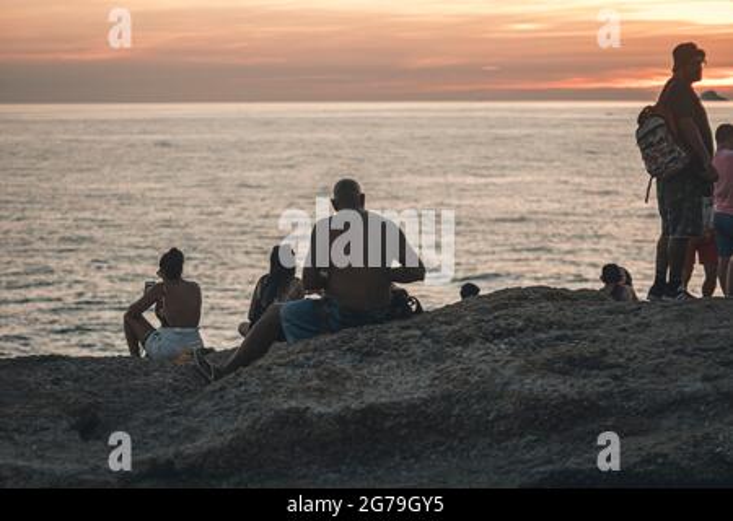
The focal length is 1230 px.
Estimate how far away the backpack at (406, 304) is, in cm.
1027.3
